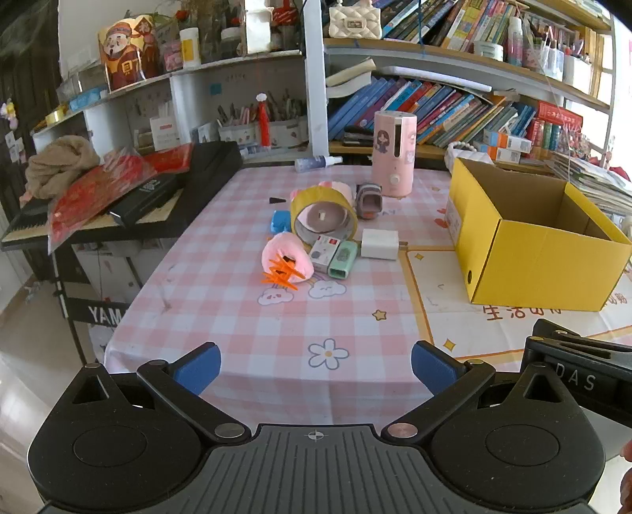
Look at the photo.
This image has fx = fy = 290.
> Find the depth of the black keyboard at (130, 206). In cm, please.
50.7 cm or so.
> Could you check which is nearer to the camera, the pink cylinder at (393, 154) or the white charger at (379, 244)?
The white charger sits closer.
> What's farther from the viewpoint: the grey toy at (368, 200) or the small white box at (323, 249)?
The grey toy is further.
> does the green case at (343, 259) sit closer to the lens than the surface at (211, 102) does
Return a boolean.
true
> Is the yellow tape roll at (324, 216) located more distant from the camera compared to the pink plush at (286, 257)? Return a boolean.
true
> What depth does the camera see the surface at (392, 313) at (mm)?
Depth: 328 mm.
